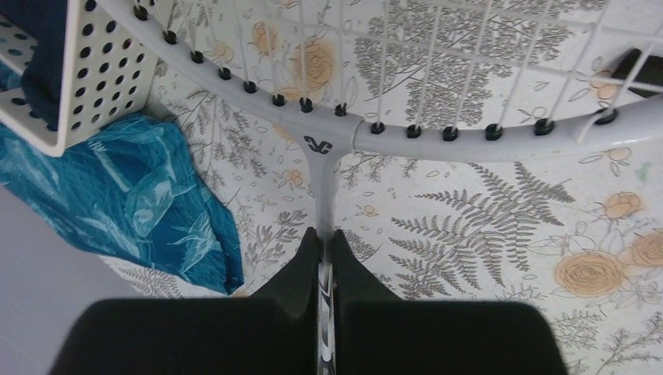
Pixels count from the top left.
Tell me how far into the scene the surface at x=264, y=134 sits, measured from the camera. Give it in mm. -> ~266 millimetres.
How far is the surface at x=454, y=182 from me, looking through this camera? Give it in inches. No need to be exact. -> ~9 inches.
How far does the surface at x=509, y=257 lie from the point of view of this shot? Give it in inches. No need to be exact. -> ~10 inches.
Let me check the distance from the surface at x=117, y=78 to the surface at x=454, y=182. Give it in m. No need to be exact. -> ~0.25 metres.
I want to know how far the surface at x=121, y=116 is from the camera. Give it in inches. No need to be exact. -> ~10 inches.
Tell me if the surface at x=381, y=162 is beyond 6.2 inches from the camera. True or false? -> True.
